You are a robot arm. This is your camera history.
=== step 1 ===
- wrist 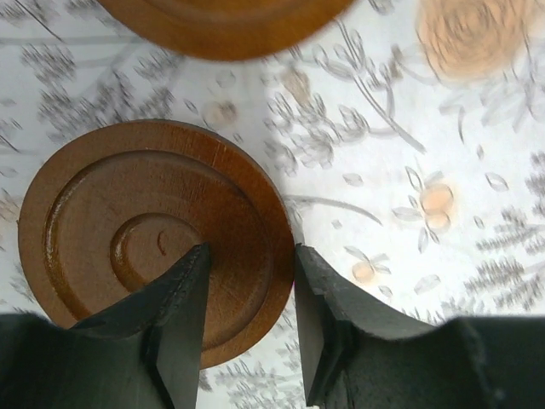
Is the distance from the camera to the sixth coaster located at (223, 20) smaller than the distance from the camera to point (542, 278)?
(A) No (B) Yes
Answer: B
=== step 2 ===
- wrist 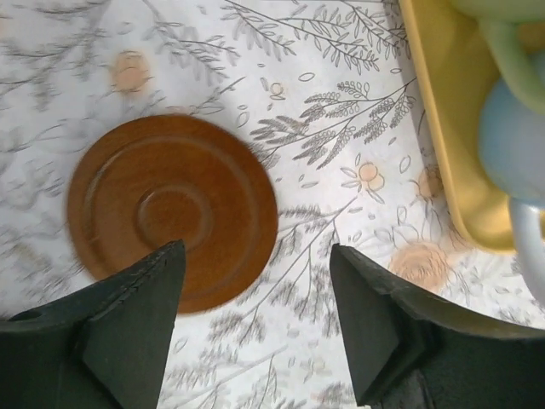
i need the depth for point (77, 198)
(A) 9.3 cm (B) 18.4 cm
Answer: B
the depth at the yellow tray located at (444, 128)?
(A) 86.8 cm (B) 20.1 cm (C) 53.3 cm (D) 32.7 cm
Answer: B
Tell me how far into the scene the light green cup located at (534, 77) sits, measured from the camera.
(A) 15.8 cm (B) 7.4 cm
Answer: A
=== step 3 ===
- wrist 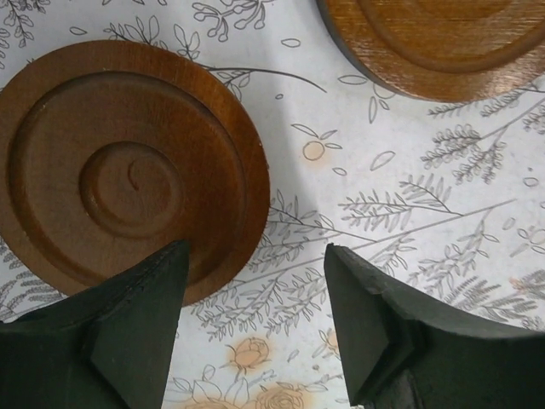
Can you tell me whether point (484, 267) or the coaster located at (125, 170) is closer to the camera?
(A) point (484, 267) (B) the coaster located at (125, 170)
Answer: B
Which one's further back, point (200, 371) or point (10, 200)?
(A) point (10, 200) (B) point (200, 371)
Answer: B
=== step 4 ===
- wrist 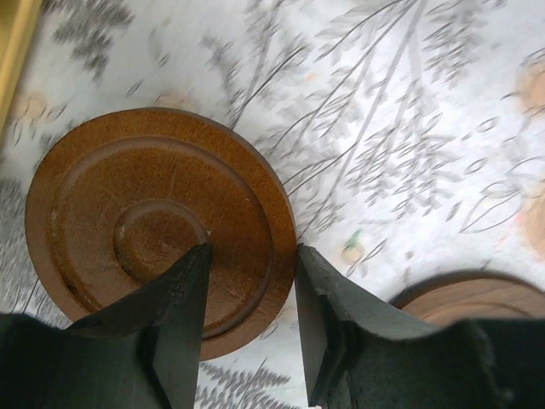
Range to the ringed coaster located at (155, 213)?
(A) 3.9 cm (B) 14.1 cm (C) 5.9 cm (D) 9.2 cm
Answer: B
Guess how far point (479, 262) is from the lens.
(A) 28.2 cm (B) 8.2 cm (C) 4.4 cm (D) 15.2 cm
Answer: D
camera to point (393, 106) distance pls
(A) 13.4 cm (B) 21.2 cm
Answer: A
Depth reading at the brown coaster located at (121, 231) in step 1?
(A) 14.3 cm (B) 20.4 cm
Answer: A
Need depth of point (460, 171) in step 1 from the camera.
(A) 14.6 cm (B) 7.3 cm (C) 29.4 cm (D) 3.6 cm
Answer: A
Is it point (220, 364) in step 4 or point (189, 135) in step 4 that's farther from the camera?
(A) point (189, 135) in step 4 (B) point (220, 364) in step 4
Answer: B
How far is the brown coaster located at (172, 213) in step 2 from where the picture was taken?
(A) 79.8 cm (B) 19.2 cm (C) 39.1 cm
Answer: B
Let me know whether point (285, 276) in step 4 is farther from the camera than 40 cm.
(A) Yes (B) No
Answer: B
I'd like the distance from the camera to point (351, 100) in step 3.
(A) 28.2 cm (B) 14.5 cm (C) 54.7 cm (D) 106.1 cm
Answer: B
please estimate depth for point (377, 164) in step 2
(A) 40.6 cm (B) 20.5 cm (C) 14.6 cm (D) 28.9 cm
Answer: B
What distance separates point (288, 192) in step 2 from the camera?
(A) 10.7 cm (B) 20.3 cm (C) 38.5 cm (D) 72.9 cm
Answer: B
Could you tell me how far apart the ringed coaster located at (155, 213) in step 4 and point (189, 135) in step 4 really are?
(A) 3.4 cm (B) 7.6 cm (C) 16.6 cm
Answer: A
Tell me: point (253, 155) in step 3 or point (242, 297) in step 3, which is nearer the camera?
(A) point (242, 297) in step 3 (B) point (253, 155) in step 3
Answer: B
